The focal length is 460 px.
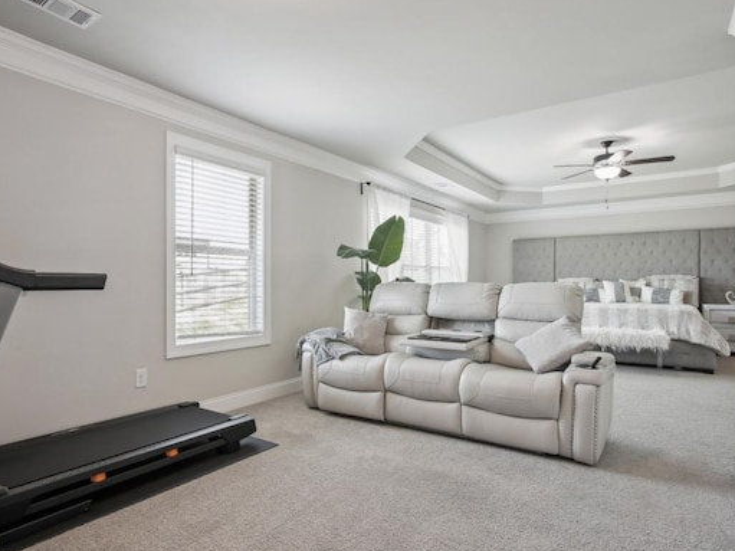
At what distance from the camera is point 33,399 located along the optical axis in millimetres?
2560

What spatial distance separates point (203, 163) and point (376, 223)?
7.60 ft

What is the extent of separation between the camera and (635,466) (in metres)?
2.64

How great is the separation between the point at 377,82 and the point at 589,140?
317 cm

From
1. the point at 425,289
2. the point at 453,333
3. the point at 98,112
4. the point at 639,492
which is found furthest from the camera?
the point at 425,289

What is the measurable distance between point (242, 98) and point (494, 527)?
3217 mm

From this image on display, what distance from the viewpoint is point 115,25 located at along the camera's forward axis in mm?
2480

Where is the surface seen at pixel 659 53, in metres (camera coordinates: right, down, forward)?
(1.82, -1.38, 2.95)

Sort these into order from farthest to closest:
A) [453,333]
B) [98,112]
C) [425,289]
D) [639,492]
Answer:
[425,289] > [453,333] > [98,112] > [639,492]

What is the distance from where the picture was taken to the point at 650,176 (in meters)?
7.07

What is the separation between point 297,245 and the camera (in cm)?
445

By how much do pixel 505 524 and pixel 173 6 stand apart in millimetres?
2963

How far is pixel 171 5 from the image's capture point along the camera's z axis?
2328mm

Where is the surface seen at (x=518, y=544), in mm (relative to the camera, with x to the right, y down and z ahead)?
(609, 1089, 1828)

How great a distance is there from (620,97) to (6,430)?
5094 mm

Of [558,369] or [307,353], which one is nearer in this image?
[558,369]

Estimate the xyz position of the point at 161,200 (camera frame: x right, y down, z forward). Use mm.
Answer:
(-1512, -547, 3314)

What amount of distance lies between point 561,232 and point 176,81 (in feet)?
23.1

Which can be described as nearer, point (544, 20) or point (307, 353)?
point (544, 20)

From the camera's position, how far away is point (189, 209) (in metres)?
3.54

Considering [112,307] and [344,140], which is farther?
[344,140]

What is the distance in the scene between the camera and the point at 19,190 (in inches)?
101

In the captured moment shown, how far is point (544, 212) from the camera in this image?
8356 millimetres
